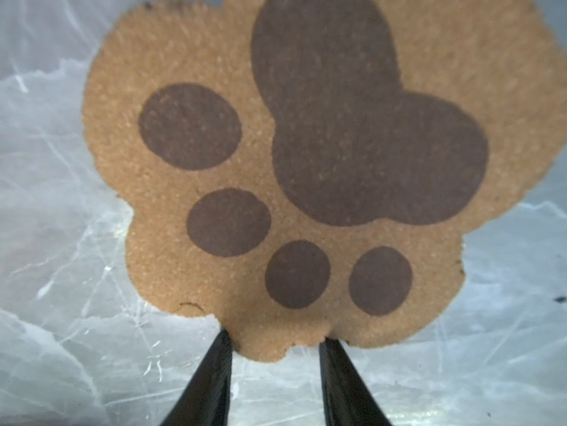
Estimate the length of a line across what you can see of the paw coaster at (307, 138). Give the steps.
Real size ≈ 12.3 cm
Opposite edges: (105, 180), (538, 180)
Size in pixels = 538 - 105 = 433 px
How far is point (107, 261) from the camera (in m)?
0.083
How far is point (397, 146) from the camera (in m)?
0.062
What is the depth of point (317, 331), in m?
0.088
